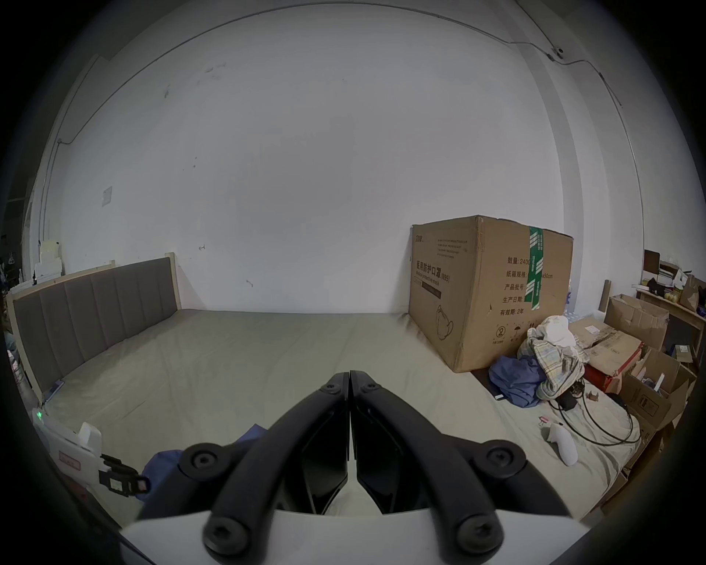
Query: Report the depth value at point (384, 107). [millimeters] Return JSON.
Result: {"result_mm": 940}
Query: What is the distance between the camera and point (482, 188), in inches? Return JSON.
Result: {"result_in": 41.6}
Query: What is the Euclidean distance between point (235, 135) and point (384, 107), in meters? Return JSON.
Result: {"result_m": 0.914}
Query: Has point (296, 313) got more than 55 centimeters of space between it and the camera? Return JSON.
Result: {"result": true}
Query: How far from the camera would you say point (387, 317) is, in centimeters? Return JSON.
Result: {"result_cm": 109.2}
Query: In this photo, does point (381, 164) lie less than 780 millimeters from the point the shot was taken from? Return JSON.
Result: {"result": false}
